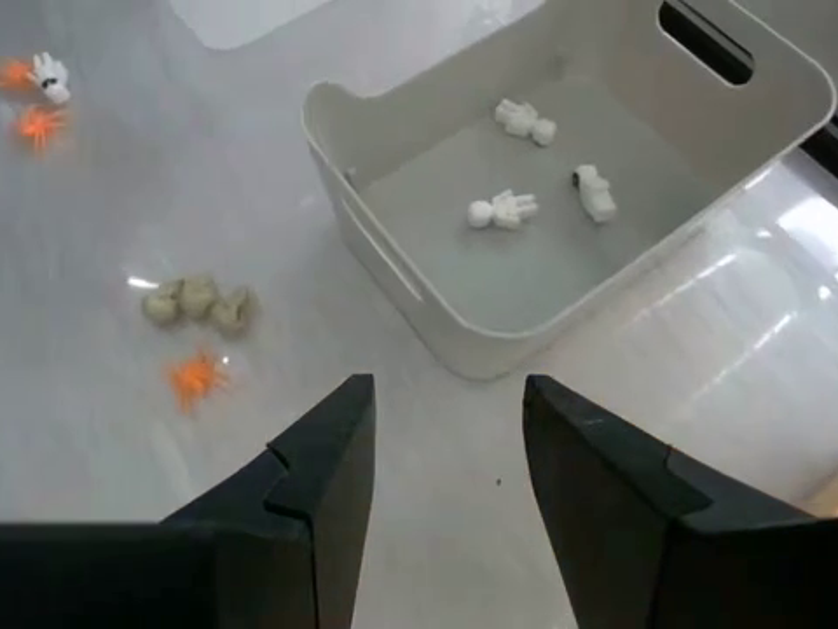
A scanner reads this picture one horizontal line at a time, beginning with the bottom line. Which of the tiny skull at pixel (49,70) or the orange spider at pixel (196,376) does it reach first?
a) the tiny skull
b) the orange spider

b) the orange spider

Suppose someone mistakenly exchanged the positions of the orange spider at pixel (196,376) and the tiny skull at pixel (49,70). Would the tiny skull at pixel (49,70) end up on the left or right of the orange spider at pixel (196,376) from this camera's view?
a) left
b) right

b) right

Sideways bump of the orange spider at pixel (196,376) with the gripper: leading edge is right or left, camera view?
a) right
b) left

b) left

Starting from the middle of the photo, should the arm slide right or left to touch the tiny skull at pixel (49,70)?
a) right
b) left

b) left

